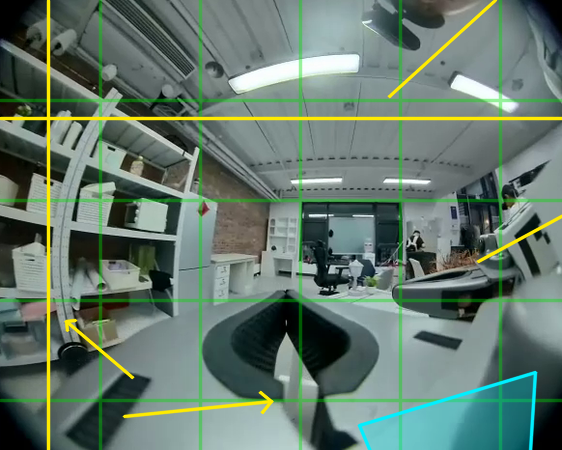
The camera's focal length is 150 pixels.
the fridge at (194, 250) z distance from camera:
145 cm.
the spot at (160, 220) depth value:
106 cm.
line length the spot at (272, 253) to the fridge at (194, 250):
287 cm.
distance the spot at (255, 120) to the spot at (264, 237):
332 cm.
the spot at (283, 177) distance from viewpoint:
381 cm.
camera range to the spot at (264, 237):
459 cm.
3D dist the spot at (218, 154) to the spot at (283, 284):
307 cm.
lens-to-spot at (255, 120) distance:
193 cm.
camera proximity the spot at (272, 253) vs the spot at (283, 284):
The spot at (283, 284).
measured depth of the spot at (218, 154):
218 cm.
